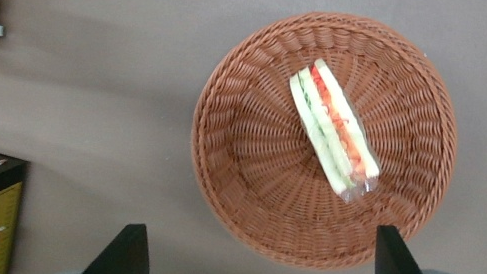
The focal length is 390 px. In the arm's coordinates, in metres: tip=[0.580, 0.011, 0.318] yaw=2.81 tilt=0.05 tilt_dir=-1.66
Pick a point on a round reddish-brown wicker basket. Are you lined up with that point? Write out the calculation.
Round reddish-brown wicker basket: pixel (265, 186)
Going straight down, the gripper lands at: (285, 120)
Error right in the picture ≈ -0.026 m
Error up in the picture ≈ -0.084 m
Picture right, in the arm's axes = (cos(yaw), sin(yaw)) = (cos(2.81), sin(2.81)) = (-0.946, 0.326)
Picture up, in the arm's axes = (-sin(yaw), cos(yaw)) = (-0.326, -0.946)
Move = error right × picture right + error up × picture up = -0.026 × (-0.946, 0.326) + (-0.084) × (-0.326, -0.946) = (0.052, 0.071) m
New position = tip + move = (0.580, 0.011) + (0.052, 0.071) = (0.632, 0.082) m
Distance to move = √(0.052² + 0.071²) = 0.088 m
Lined up (within 0.02 m)? 0.088 ≥ 0.02, so no
